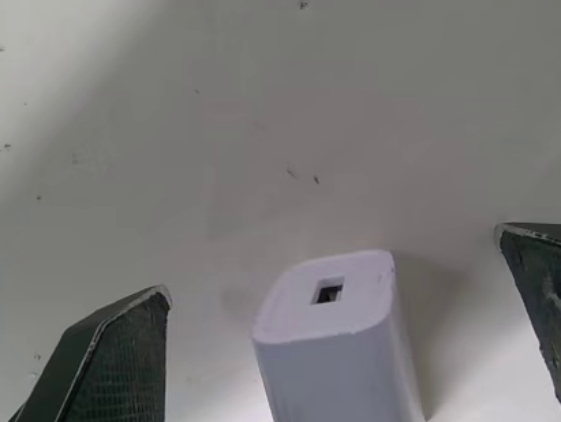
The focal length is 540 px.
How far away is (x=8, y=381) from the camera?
0.478 feet

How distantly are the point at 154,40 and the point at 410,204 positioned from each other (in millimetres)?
60

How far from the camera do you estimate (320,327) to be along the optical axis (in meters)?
0.084

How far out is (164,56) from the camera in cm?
11.0

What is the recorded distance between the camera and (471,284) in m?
0.106

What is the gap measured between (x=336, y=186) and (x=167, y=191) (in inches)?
1.45

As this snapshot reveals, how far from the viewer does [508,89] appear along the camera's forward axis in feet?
0.317

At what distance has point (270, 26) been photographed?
0.339 feet

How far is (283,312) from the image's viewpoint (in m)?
0.091

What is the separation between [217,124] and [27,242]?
5.8cm

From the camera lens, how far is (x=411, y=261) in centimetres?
10.7

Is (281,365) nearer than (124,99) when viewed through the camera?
Yes

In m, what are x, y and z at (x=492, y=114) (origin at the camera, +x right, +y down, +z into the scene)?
(0.038, -0.017, 0.098)

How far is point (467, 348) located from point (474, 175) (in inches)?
1.40

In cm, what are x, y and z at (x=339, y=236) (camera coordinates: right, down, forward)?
(1.2, 0.5, 11.0)

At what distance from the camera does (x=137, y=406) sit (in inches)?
3.32

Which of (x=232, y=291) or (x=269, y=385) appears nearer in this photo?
(x=269, y=385)

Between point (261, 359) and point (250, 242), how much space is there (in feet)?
0.116

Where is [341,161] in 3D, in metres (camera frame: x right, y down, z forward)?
(0.012, -0.009, 0.106)

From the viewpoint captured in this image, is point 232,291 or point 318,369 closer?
point 318,369

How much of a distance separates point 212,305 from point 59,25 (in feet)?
0.220
